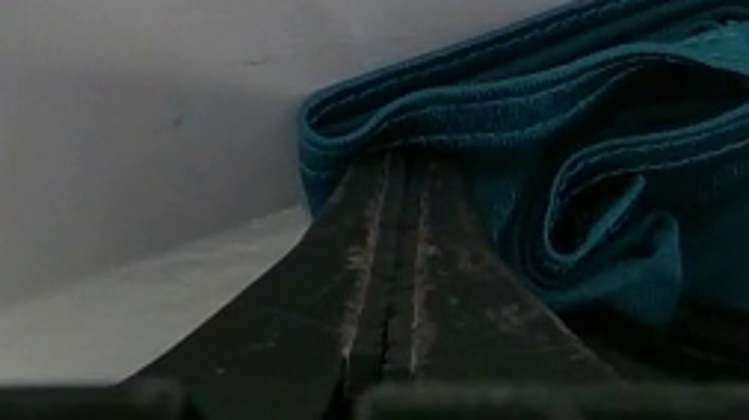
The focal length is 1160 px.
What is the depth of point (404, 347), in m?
0.09
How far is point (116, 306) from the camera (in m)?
0.14
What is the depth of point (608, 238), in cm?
14.9
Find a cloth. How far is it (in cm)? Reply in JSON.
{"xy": [646, 134], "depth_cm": 15.0}
